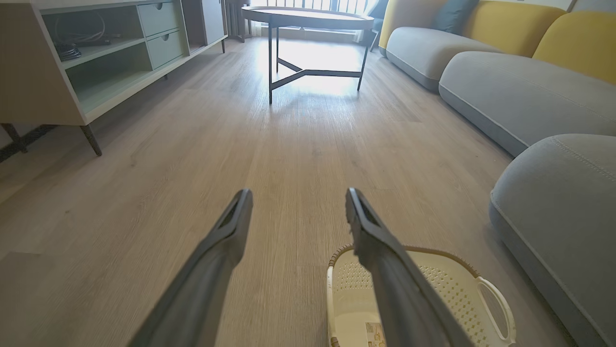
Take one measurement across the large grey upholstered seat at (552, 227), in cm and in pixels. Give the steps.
Physical span ~ 39.1 cm
Edges: (552, 136), (552, 308)
Span in the image = 308 - 136 = 172 px
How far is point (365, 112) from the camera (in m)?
1.39
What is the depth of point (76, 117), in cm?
80.9
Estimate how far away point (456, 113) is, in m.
1.48
